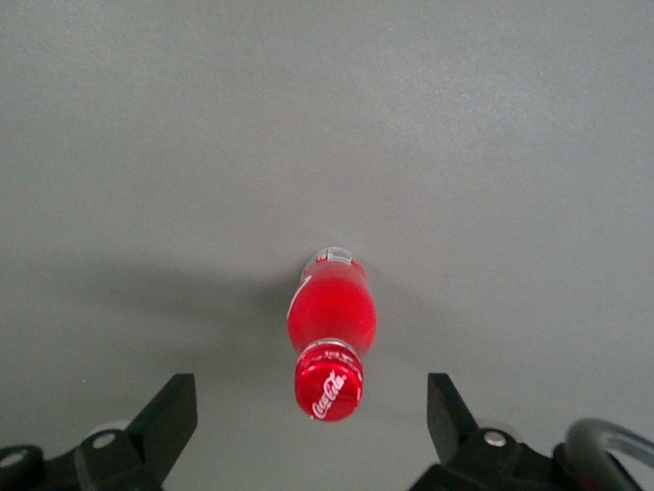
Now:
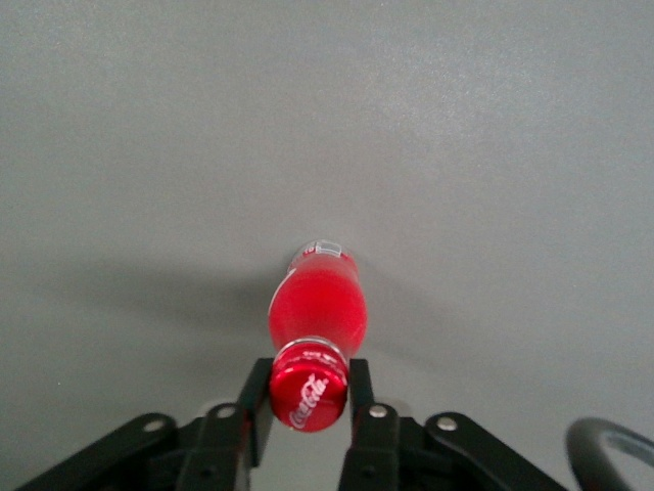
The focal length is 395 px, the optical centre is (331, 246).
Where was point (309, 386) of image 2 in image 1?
[329, 381]
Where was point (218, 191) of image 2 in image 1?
[235, 201]
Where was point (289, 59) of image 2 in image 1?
[304, 79]
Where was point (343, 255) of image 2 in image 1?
[353, 262]
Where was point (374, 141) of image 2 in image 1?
[382, 156]
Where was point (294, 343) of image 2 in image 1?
[316, 344]
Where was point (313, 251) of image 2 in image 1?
[325, 258]
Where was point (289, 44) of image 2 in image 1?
[304, 65]
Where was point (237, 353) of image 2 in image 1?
[251, 353]
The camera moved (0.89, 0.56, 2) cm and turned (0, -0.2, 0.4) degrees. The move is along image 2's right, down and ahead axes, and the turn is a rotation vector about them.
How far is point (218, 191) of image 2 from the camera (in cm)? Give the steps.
Match in image 1: (235, 201)
Lens distortion: small
Corrected for the turn = (235, 201) rotated by (0, 0.2, -0.4) degrees = (236, 202)
Shift in x = 236 − 218 = 18 px
Pixels from centre = 236 − 331 = -95 px
Depth = (focal length × move right − pixels from centre × move ahead) / shift = (395 × 0.89 − (-95) × 2) / 18 = (351.55 − (-190)) / 18 = 541.55 / 18 = 30.1 cm
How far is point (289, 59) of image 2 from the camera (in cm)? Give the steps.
Match in image 1: (304, 79)
Lens distortion: small
Corrected for the turn = (304, 79) rotated by (0, 0.2, -0.4) degrees = (304, 79)
Shift in y = 79 − 59 = 20 px
Pixels from centre = 79 − 246 = -167 px
Depth = (focal length × move down − pixels from centre × move ahead) / shift = (395 × 0.56 − (-167) × 2) / 20 = (221.2 − (-334)) / 20 = 555.2 / 20 = 27.8 cm
